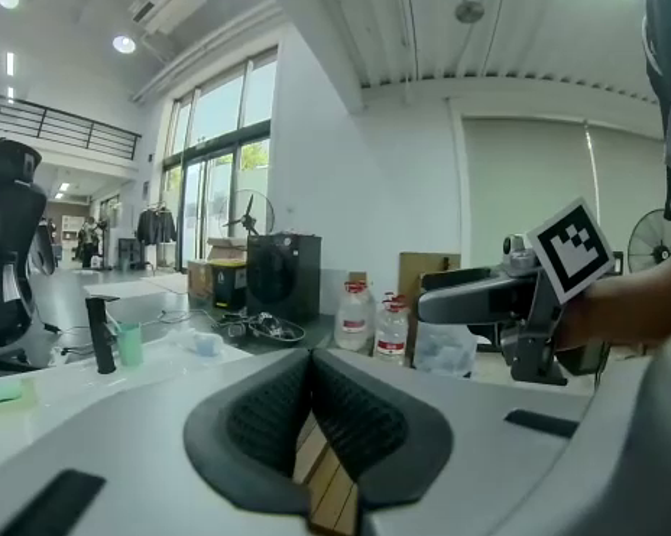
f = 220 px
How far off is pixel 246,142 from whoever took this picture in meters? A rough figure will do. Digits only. 3.3
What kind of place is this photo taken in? It is a large indoor workspace with white walls and tall windows.
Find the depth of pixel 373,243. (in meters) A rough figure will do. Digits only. 2.5
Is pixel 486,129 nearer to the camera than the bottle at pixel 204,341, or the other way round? bottle at pixel 204,341
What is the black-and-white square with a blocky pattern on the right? A printed fiducial marker
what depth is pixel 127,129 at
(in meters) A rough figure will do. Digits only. 3.8
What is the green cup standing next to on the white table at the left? The green cup is next to an upright black object.
